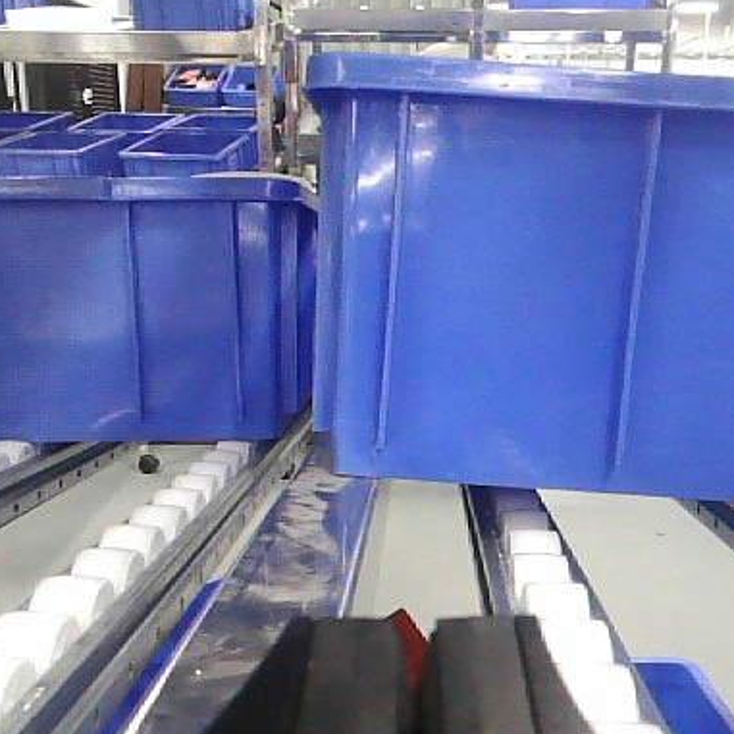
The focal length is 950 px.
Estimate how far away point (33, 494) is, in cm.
62.6
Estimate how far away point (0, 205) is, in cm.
59.7
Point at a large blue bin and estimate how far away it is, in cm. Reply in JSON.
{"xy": [673, 268], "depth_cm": 39.4}
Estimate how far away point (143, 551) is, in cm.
43.7
